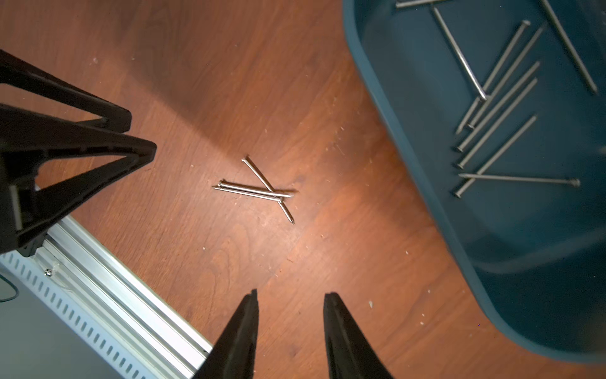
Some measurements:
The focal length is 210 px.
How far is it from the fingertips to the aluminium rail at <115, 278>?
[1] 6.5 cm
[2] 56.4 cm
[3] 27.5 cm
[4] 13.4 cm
[3]
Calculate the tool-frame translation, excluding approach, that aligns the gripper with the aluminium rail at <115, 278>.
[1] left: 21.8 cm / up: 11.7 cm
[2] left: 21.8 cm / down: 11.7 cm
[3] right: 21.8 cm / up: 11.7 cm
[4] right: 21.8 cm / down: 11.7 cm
[2]
